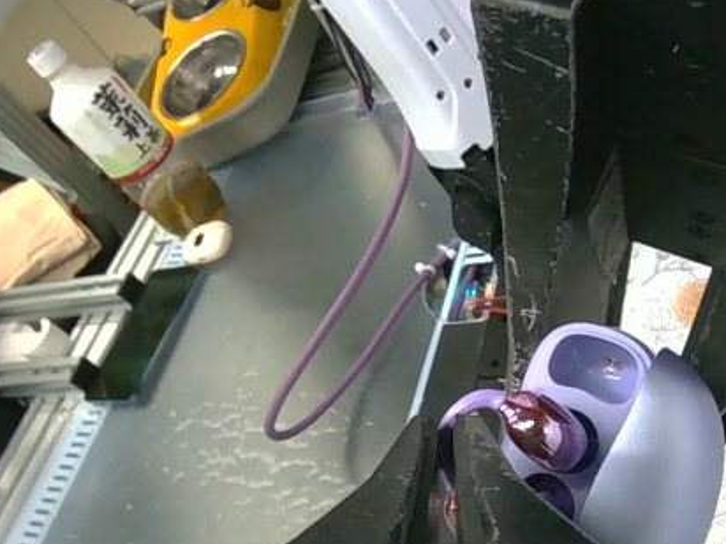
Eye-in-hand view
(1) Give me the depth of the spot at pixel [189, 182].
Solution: 0.82 metres, roughly.
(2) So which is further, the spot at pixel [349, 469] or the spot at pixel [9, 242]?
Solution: That's the spot at pixel [9, 242].
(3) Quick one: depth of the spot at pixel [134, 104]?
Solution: Roughly 0.77 metres from the viewpoint.
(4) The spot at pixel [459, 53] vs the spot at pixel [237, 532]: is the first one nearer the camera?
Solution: yes
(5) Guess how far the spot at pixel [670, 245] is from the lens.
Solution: Approximately 0.20 metres.
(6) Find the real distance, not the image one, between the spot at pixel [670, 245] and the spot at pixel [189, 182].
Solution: Roughly 0.68 metres in a straight line.
